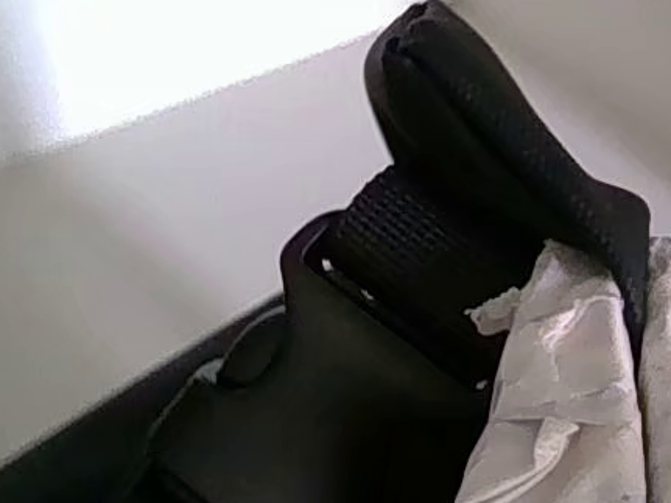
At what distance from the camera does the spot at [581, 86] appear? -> 83.9 cm
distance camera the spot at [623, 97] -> 80.3 cm
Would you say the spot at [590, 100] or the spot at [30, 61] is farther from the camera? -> the spot at [590, 100]
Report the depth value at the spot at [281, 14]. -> 75.5 cm
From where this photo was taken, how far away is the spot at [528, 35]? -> 86.8 cm
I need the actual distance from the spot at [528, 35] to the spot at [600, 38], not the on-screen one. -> 8.5 cm
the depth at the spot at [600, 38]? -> 79.7 cm
